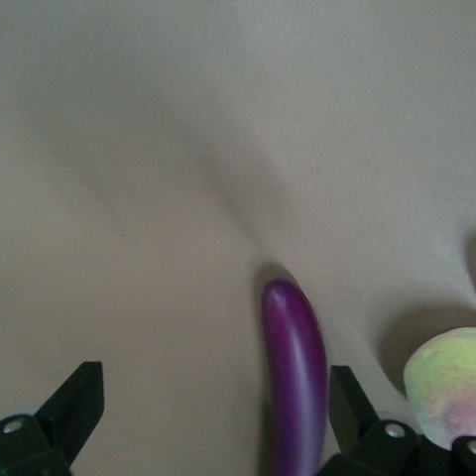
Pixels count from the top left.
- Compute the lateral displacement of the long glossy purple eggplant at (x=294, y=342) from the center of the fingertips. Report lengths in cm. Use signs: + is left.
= -4.3
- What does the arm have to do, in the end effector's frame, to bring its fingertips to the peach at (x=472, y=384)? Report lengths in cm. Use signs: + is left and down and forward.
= (-13.8, 2.0, 4.5)
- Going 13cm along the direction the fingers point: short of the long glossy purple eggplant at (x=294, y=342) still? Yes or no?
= No
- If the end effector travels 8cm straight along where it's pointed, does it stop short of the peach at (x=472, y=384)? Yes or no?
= No
